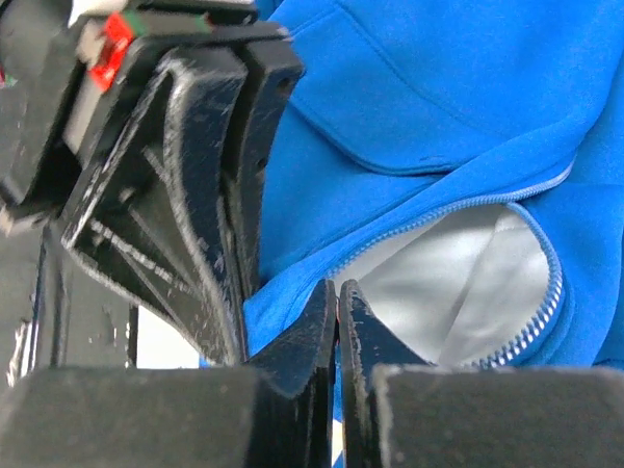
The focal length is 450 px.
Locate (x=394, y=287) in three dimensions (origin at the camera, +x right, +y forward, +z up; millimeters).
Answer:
(47, 254, -30)

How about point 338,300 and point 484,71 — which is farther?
point 484,71

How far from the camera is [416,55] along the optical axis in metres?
0.275

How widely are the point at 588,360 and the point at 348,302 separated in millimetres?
105

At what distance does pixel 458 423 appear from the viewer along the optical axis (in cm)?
3.1

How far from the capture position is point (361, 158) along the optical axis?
0.256 metres

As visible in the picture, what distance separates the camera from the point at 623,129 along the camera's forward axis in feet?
0.735

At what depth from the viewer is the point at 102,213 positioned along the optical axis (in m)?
0.162

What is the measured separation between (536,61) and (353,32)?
113mm

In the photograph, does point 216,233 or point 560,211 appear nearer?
point 216,233

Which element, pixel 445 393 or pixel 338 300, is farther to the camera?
pixel 338 300

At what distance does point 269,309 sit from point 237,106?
0.249ft

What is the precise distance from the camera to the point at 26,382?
3.6 centimetres

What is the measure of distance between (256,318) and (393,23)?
0.690 feet

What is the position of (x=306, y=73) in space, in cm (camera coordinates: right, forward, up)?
(-0.3, 27.7, 9.9)

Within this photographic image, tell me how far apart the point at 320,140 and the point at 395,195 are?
62mm

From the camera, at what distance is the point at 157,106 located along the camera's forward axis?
0.126 meters

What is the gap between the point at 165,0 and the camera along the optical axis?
12.0 centimetres

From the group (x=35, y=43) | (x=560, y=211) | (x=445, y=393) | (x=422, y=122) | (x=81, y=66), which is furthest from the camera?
(x=422, y=122)

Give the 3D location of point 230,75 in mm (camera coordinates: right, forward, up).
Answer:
(-22, 124, 43)

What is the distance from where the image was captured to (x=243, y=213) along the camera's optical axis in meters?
0.166

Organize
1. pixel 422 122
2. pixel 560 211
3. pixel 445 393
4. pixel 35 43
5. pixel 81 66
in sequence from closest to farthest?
pixel 445 393
pixel 81 66
pixel 35 43
pixel 560 211
pixel 422 122

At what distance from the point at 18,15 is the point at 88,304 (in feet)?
0.612
